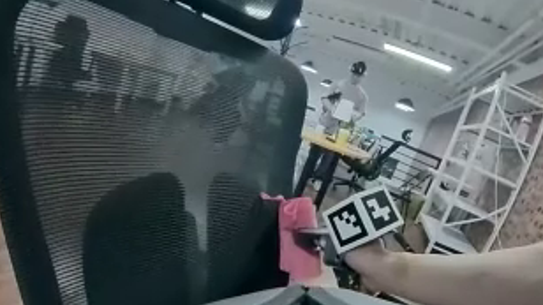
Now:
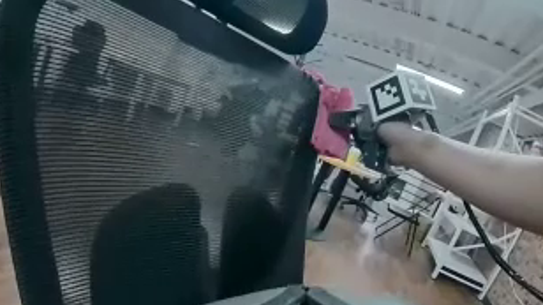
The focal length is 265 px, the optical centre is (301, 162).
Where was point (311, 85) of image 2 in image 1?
[295, 69]
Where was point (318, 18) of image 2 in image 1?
[293, 3]
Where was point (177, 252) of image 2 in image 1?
[166, 239]
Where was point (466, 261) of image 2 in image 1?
[458, 236]
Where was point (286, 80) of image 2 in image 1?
[269, 65]
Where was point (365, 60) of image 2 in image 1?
[352, 40]
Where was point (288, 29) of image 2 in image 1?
[264, 15]
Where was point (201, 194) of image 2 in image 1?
[193, 182]
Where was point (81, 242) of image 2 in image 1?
[76, 237]
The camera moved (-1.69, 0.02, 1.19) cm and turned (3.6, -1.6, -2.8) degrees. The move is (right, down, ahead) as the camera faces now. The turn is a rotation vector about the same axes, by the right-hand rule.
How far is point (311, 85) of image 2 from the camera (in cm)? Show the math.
Same point in image 1: (295, 69)
Lens distortion: small
Without the rotation = (295, 69) rotated by (-3.6, 1.6, 2.8) degrees = (307, 87)
Shift in x = 307 - 311 = -4 px, too small to triangulate
Depth ≈ 49.3 cm
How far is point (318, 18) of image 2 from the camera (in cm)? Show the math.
Same point in image 1: (293, 3)
Lens distortion: too large to triangulate
Depth ≈ 42.5 cm
